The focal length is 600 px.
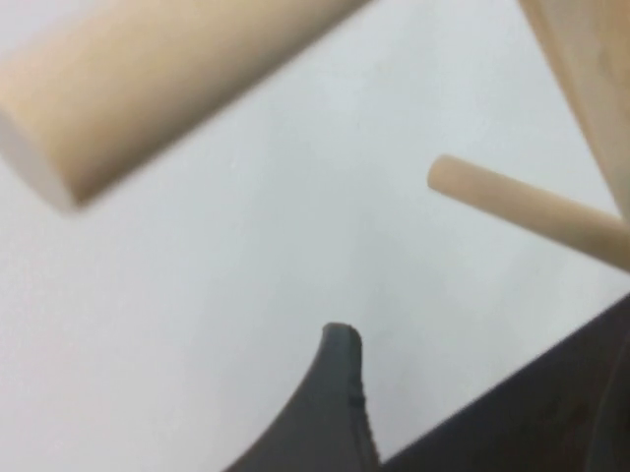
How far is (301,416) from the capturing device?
0.255 feet

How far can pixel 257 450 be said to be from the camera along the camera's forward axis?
67 mm

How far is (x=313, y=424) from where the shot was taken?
0.247 feet

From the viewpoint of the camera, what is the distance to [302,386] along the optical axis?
0.279 ft

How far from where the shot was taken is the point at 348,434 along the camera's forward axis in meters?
0.07

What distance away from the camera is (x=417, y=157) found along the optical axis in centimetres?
26.3

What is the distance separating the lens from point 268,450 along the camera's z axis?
0.07m

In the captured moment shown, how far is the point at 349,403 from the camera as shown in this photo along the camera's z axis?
0.08 metres
